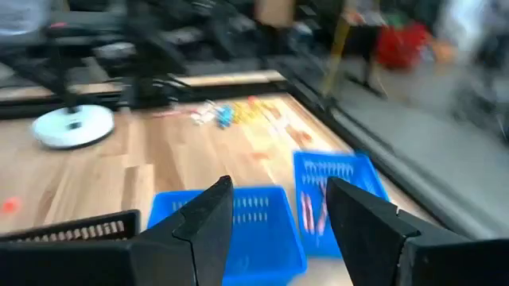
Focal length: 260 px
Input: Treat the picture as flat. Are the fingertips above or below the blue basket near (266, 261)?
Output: The fingertips appear above the blue basket near (266, 261) in the picture.
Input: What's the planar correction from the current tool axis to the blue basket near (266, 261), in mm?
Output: Move the gripper 3 millimeters left and 177 millimeters down.
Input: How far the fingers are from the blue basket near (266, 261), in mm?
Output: Looks like 221 millimeters.
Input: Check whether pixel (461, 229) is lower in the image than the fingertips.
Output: Yes.
